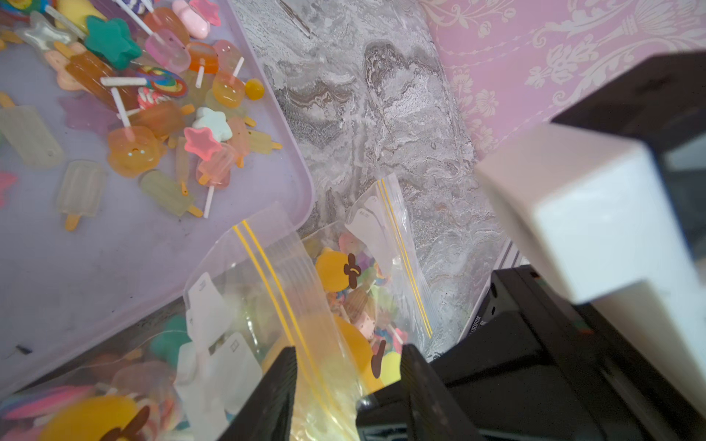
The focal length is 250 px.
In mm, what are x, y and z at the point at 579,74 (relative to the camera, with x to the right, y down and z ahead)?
(376, -219, 405)

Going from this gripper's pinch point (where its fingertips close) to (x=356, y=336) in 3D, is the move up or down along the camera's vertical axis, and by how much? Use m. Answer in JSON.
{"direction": "down", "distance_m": 0.024}

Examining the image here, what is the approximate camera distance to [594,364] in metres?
0.083

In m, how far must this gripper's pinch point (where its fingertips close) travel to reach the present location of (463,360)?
0.045

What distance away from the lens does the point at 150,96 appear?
0.144m

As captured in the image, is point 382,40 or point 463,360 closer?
point 463,360

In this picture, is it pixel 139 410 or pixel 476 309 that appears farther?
pixel 476 309

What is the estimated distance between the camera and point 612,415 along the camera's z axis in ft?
0.236

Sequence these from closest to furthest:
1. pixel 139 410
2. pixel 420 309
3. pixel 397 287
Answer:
1. pixel 139 410
2. pixel 397 287
3. pixel 420 309

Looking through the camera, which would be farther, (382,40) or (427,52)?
(427,52)

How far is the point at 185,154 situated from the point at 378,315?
19.0 cm

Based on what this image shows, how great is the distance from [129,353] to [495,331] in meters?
0.173

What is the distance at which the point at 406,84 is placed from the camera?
1.202 ft

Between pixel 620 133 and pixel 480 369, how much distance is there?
84 mm

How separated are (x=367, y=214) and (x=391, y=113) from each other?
0.173 m

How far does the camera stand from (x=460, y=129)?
1.500 ft

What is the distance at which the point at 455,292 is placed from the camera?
34.0cm

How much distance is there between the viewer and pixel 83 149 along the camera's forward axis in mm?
132

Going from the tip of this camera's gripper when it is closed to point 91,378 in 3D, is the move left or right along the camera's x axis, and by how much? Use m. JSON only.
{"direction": "left", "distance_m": 0.116}

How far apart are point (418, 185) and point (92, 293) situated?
0.313m

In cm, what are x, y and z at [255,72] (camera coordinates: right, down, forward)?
(-7.6, -10.8, 19.8)

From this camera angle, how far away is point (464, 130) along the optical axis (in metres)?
0.468

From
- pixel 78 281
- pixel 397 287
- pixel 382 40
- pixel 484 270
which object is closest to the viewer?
pixel 78 281

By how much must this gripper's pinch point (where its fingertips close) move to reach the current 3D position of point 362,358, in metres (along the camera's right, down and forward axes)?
(0.008, 0.036, 0.066)

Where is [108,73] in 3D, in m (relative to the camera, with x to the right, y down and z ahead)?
(-0.130, -0.072, 0.133)

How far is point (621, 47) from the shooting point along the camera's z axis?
0.368 m

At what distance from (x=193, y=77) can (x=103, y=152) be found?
68 mm
